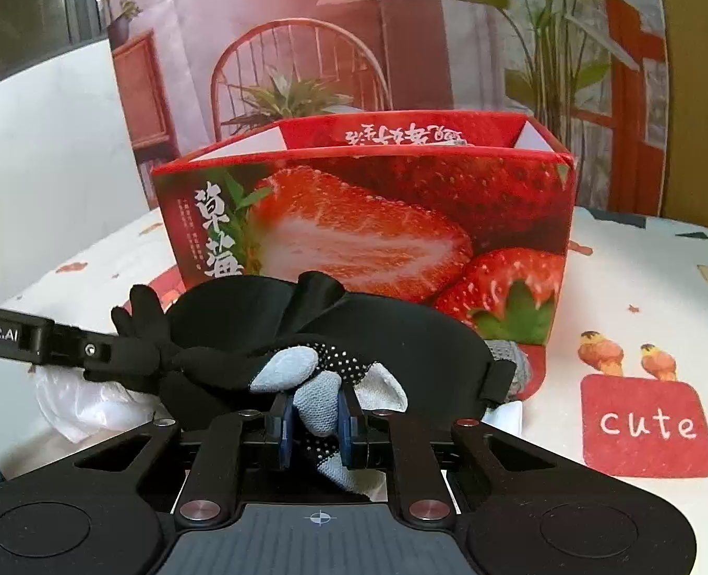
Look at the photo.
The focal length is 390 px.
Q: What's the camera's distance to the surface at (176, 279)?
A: 390 millimeters
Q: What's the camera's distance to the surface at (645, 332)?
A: 237 millimeters
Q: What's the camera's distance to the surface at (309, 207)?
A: 248 millimeters
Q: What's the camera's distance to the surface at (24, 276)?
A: 960 millimeters
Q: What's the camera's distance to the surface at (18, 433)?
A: 197 millimeters
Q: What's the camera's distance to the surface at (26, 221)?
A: 915 millimeters
